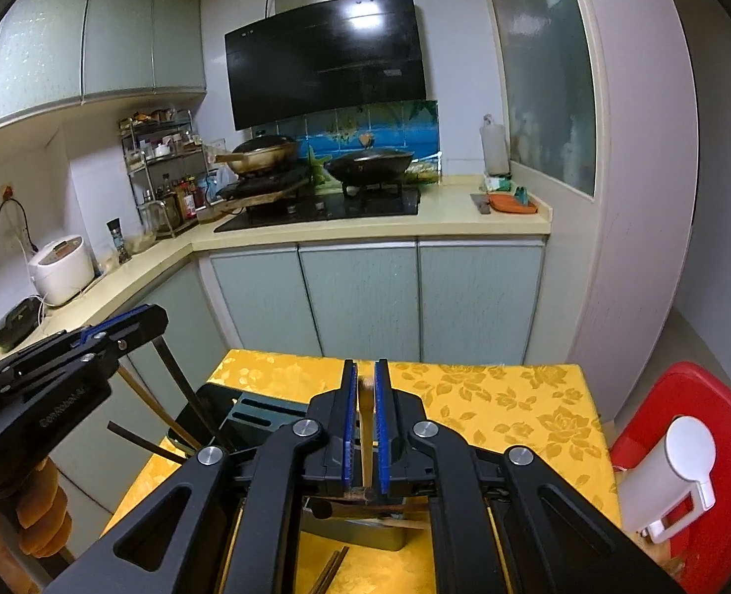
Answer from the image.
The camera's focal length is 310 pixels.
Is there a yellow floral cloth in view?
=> yes
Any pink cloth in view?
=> no
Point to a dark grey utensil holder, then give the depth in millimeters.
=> (354, 528), 203 millimeters
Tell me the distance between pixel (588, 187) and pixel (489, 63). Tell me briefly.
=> Just about 875 millimeters.
